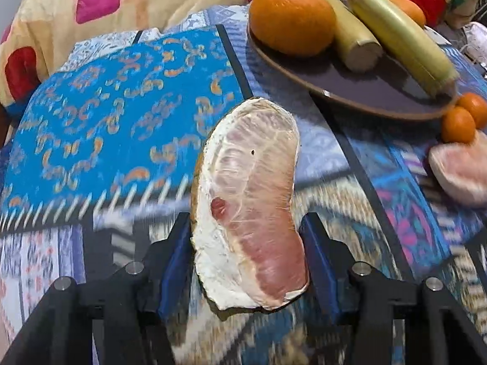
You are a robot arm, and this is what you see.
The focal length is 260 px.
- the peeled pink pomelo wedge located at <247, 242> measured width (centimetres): 4.4
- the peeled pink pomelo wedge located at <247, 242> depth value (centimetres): 9.7
